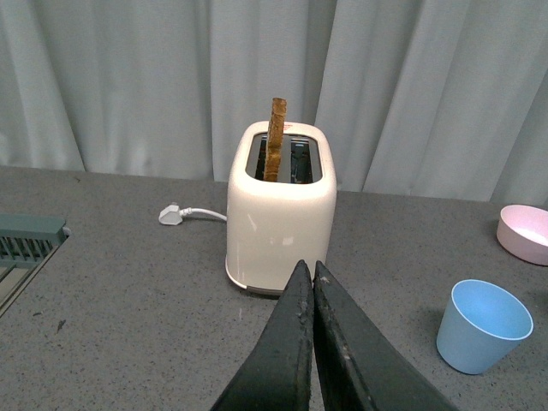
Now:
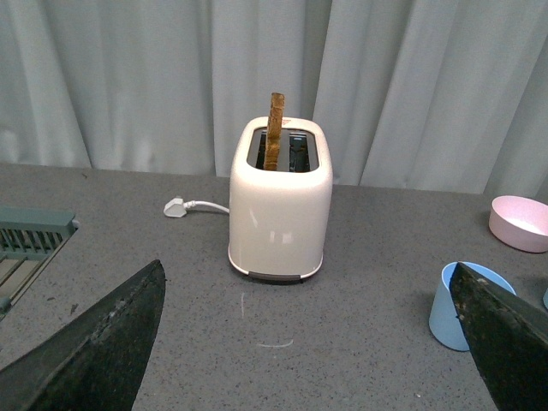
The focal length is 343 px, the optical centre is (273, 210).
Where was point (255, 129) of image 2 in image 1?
[255, 135]
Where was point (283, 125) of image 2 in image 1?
[285, 131]
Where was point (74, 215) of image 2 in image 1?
[65, 222]
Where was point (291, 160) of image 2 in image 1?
[292, 167]
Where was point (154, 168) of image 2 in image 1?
[150, 171]
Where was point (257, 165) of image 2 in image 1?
[256, 173]
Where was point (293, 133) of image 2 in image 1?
[294, 139]
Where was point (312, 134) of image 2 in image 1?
[315, 141]
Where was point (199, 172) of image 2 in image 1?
[197, 176]
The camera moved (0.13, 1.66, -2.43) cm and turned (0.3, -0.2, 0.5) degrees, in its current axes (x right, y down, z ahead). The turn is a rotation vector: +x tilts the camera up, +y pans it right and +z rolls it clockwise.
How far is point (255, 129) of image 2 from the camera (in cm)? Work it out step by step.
In image 1: (255, 135)
Lens distortion: small
Corrected for the turn = (255, 135) rotated by (-0.3, 0.2, -0.5) degrees = (256, 137)
Shift in y = 137 - 129 = 8 px, too small to triangulate
Depth by eye ~ 50.7 cm
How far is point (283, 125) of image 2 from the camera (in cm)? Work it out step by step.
In image 1: (285, 131)
Lens distortion: small
Corrected for the turn = (285, 131) rotated by (-0.3, 0.2, -0.5) degrees = (286, 133)
Shift in y = 133 - 125 = 8 px, too small to triangulate
Depth by eye ~ 53.3 cm
